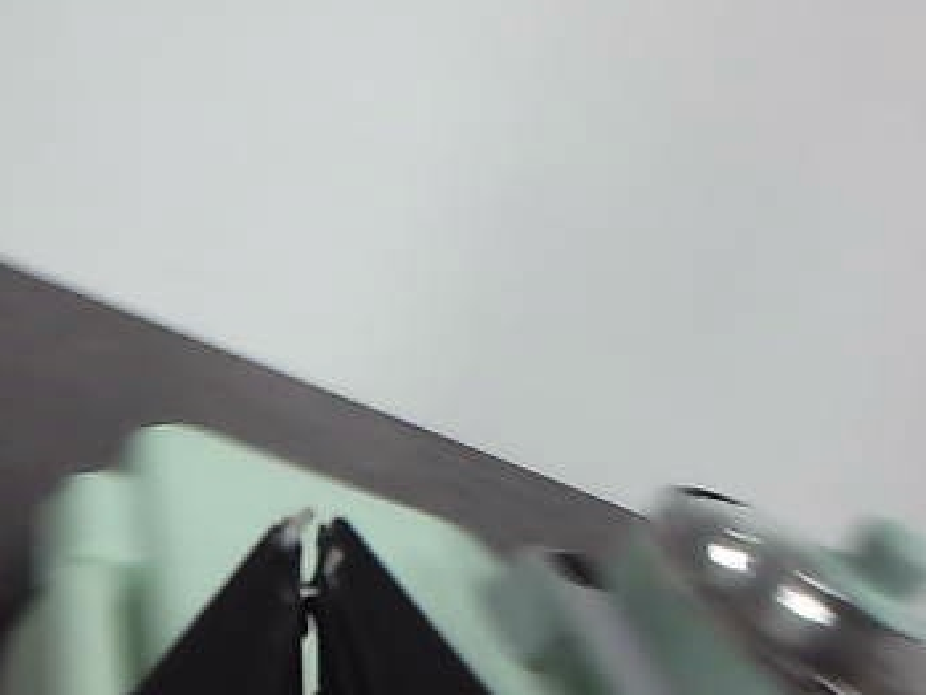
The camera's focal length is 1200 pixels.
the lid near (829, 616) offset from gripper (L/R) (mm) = right by 186
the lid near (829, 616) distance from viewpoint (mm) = 436
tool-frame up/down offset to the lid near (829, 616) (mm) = down by 198
